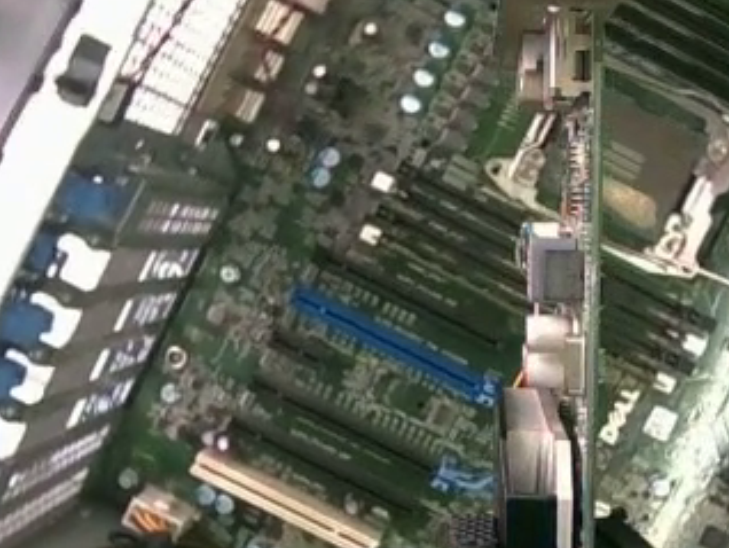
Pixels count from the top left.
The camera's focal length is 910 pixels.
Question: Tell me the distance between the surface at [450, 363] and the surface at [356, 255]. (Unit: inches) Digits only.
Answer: 2.4

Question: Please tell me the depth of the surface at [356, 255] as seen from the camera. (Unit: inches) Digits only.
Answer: 15.6

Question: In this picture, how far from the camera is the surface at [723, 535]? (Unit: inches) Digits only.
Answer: 15.0

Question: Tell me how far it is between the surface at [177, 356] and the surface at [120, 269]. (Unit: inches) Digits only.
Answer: 3.8

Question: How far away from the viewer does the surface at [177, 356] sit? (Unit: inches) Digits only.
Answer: 16.1

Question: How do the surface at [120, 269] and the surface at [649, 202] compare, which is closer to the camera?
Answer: surface at [120, 269]

